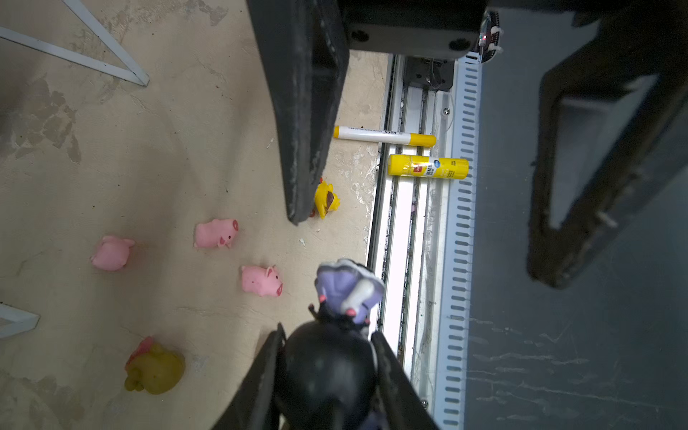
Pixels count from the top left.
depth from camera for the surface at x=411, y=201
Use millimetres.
Somewhere near 325mm.
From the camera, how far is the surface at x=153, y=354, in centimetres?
I'd estimate 24.2cm.
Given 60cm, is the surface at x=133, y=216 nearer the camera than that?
yes
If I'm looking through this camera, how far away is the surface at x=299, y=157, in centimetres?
The surface at x=299, y=157 sits about 7.6cm away.
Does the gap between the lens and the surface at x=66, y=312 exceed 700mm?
no
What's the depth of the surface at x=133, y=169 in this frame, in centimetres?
Depth: 29.5cm.
